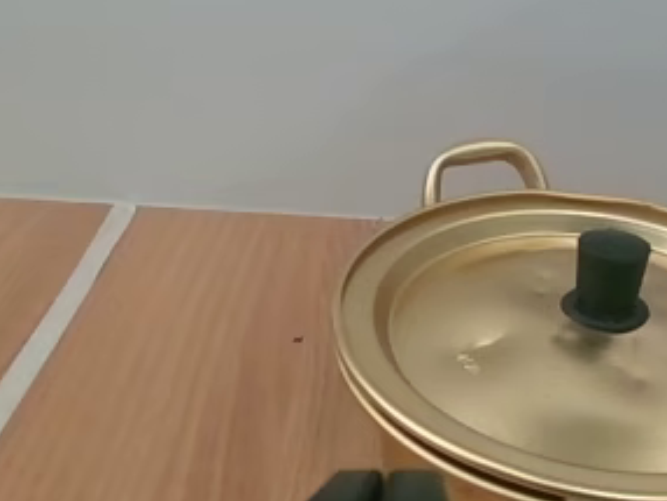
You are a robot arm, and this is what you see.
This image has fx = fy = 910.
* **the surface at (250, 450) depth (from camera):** 337 mm
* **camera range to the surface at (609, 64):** 440 mm
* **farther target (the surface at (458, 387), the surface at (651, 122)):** The surface at (651, 122)
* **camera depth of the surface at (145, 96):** 477 mm
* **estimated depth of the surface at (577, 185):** 474 mm
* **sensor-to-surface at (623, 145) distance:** 460 mm
